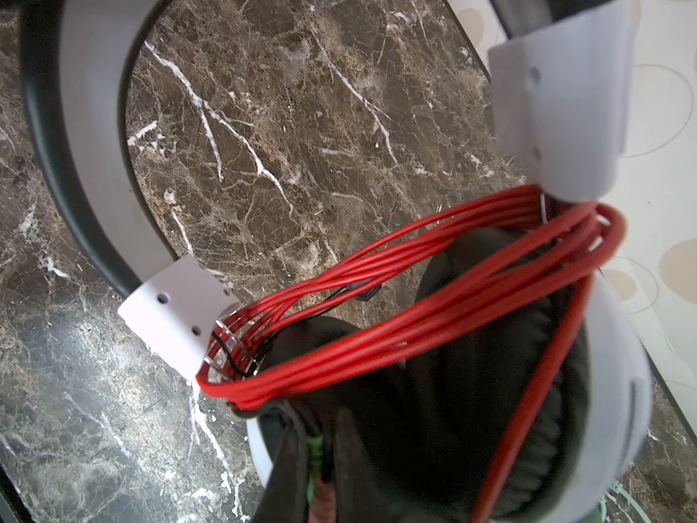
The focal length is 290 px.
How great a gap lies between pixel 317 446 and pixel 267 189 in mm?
294

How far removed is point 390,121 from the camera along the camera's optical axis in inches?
15.58

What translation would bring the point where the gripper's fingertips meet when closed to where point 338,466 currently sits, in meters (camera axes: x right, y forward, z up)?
(0.007, -0.024, 0.003)

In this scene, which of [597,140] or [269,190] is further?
[269,190]

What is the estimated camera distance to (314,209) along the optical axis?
13.73 inches

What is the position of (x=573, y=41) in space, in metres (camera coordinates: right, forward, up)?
(0.041, 0.058, 0.038)

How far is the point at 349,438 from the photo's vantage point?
3.11 inches

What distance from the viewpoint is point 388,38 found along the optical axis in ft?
1.344

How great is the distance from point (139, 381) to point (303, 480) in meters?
0.291

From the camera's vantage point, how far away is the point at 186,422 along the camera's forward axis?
281mm

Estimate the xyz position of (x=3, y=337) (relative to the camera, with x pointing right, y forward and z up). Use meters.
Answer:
(-0.315, 0.240, -0.065)

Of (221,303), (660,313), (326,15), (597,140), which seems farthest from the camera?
(660,313)

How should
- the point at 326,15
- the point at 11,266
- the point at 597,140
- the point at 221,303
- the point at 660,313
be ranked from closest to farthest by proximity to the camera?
1. the point at 597,140
2. the point at 221,303
3. the point at 11,266
4. the point at 326,15
5. the point at 660,313

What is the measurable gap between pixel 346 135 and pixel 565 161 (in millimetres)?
336

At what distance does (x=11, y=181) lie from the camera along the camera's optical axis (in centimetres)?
25.2

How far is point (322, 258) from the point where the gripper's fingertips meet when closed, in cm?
25.7

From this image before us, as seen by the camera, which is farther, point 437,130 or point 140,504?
point 437,130

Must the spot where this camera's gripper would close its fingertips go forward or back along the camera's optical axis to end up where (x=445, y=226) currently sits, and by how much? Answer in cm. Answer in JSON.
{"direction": "forward", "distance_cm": 2.3}

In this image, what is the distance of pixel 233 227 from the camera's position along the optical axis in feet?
1.036

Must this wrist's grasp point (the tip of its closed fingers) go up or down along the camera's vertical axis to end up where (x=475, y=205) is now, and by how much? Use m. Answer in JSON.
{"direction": "up", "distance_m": 0.069}

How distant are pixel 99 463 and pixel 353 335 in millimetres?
328

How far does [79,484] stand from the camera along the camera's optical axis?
0.248 m

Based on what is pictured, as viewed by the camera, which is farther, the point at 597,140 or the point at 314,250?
the point at 314,250

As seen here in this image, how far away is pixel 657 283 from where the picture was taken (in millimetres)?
471

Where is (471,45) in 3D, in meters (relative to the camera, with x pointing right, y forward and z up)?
(0.193, 0.483, 0.323)

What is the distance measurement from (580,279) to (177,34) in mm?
428

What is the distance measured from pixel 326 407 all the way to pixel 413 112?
1.327 ft
